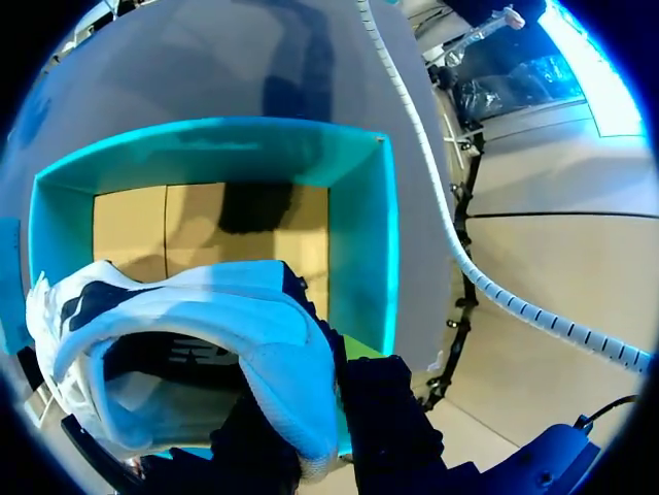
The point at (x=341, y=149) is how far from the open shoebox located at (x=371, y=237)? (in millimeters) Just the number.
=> 75
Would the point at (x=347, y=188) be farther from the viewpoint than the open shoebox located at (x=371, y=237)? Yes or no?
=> yes
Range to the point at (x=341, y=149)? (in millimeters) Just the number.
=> 159
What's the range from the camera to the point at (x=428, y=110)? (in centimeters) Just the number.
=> 32.7
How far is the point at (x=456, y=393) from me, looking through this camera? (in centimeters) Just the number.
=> 129.5
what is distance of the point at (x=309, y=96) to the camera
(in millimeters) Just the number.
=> 261
